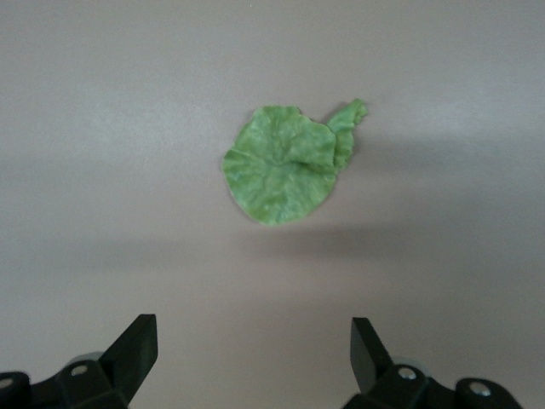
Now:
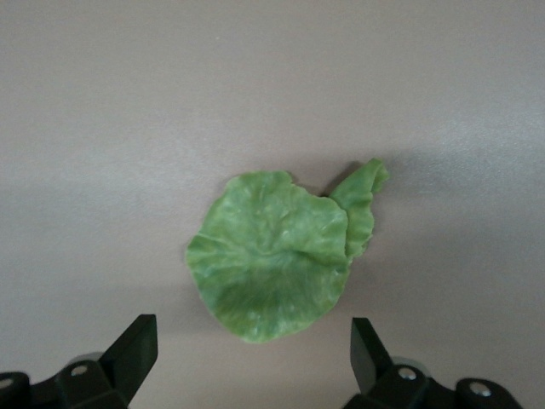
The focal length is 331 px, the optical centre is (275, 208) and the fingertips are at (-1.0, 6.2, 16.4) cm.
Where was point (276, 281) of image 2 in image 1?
[284, 184]
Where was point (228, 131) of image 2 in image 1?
[255, 76]
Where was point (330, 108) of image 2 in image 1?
[329, 62]
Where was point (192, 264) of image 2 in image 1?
[226, 170]
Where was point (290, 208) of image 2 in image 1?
[297, 131]
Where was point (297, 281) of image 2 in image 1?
[299, 184]
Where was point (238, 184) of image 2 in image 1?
[261, 113]
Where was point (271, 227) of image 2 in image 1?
[282, 145]
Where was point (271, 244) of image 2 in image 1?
[282, 156]
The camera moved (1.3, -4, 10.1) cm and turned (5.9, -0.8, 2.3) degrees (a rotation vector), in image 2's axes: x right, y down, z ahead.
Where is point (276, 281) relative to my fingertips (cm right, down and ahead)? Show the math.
Match in image 1: (284, 184)
Lens distortion: small
Corrected for the turn = (284, 184) rotated by (-5.9, 0.8, -2.3) degrees = (288, 218)
Parallax in y = 218 - 281 = -63 px
Pixels from centre = 218 - 208 = 10 px
Depth = (focal length * move down - pixels from centre * move ahead) / parallax = (331 * (-4) - 10 * 10.1) / (-63) = (-1324 - 101) / (-63) = -1425 / (-63) = 22.6 cm
Right of the camera = (x - centre x) * depth / focal length = (276 - 275) * 22.6 / 331 = 0.1 cm
Down from the camera = (y - centre y) * depth / focal length = (281 - 208) * 22.6 / 331 = 5.0 cm
From the fingertips = (right, down, depth) - fingertips = (0.1, 5.0, 22.6) - (-1.0, 6.2, 16.4) = (1.1, -1.2, 6.2) cm
If I closed now, would that point be between the fingertips? no
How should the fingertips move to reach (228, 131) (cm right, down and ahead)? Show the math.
Match in image 1: (255, 76)
Lens distortion: small
Corrected for the turn = (255, 76) rotated by (-5.9, 0.8, -2.3) degrees = (256, 115)
Parallax in x = 256 - 228 = 28 px
Pixels from centre = 256 - 275 = -19 px
Depth = (focal length * move right - pixels from centre * move ahead) / parallax = (331 * 1.3 - (-19) * 10.1) / 28 = (430.3 - (-191.9)) / 28 = 622.2 / 28 = 22.2 cm
Right of the camera = (x - centre x) * depth / focal length = (228 - 275) * 22.2 / 331 = -3.2 cm
Down from the camera = (y - centre y) * depth / focal length = (131 - 208) * 22.2 / 331 = -5.2 cm
From the fingertips = (right, down, depth) - fingertips = (-3.2, -5.2, 22.2) - (-1.0, 6.2, 16.4) = (-2.2, -11.4, 5.8) cm
If I closed now, would that point be between the fingertips? no
